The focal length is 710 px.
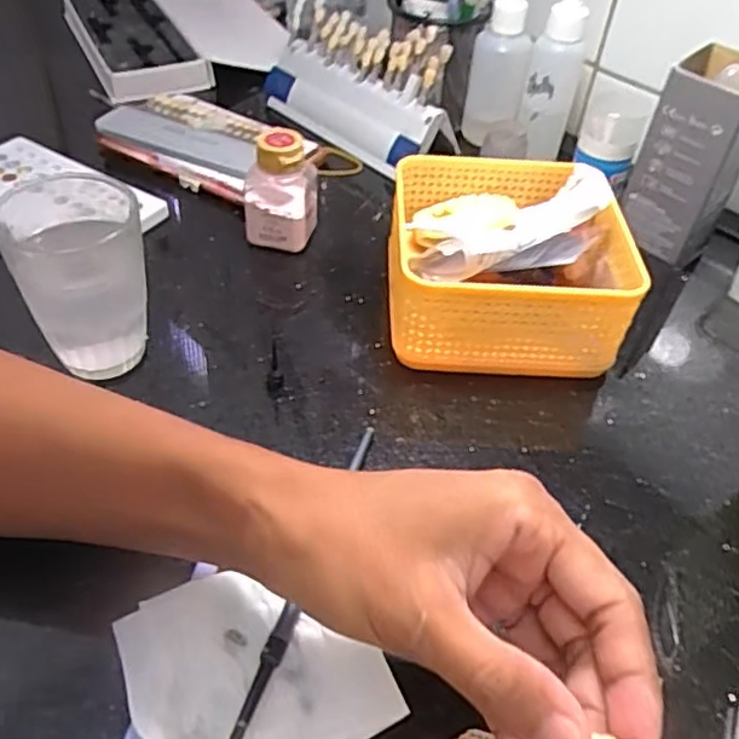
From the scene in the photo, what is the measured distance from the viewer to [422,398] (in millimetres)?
396

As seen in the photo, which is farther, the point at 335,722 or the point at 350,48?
the point at 350,48

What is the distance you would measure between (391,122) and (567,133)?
6.41 inches

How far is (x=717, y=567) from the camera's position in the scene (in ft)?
1.083

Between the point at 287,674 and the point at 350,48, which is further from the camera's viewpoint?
the point at 350,48

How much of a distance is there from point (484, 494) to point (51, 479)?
15.8cm

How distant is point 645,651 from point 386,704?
106mm

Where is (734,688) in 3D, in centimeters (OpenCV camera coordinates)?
(14.9, 13.0, 29.0)

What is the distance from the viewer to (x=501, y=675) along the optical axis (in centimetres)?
19.0

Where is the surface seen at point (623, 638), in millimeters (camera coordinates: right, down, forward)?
(73, 78, 206)

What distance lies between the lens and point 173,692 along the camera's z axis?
26.9cm

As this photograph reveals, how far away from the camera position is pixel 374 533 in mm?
216

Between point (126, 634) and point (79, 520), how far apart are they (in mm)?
54

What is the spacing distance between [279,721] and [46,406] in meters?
0.148

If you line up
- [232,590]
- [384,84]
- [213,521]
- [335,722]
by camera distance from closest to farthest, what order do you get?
[213,521] → [335,722] → [232,590] → [384,84]

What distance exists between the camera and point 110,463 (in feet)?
0.820

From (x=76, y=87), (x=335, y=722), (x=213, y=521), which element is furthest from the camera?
(x=76, y=87)

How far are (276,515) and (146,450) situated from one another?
2.18 inches

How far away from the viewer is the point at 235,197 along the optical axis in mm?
509

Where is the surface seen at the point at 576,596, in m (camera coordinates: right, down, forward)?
(0.063, 0.069, 0.216)

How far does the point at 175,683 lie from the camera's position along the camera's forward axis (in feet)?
0.887

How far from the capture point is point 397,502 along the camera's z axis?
22.5cm
